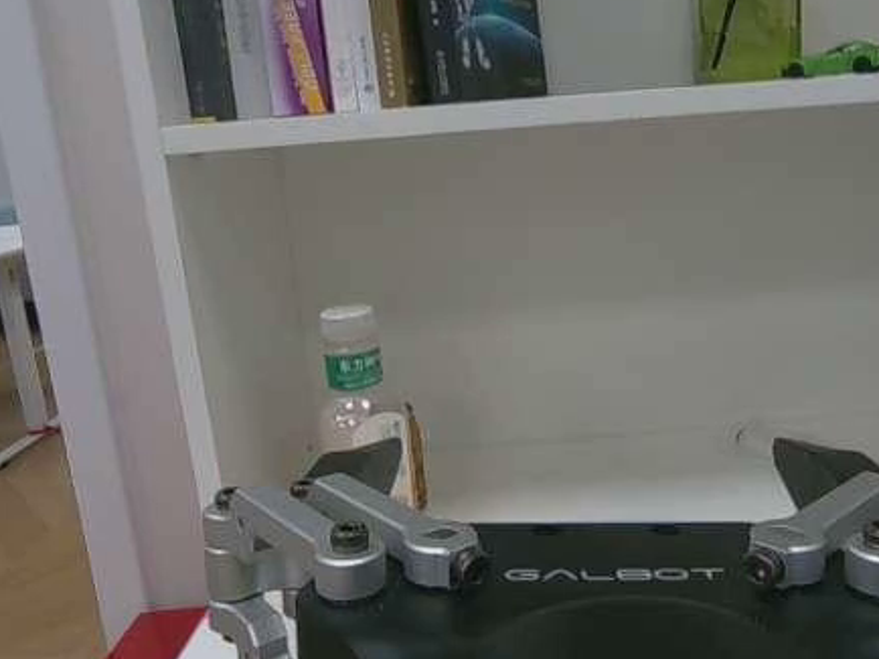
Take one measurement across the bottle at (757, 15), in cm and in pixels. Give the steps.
Physical size ~ 9.0 cm
Edge pixels: (695, 15), (798, 15)
Apparent size = 798 - 695 = 103 px
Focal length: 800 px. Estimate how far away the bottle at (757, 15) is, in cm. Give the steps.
Distance from the camera = focal length * physical size / apparent size = 800 * 9.0 / 103 = 69.9 cm
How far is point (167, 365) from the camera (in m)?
0.798
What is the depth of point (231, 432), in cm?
59.4
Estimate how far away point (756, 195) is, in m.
0.774
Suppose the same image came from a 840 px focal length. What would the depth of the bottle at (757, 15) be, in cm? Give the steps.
Distance from the camera = focal length * physical size / apparent size = 840 * 9.0 / 103 = 73.4 cm
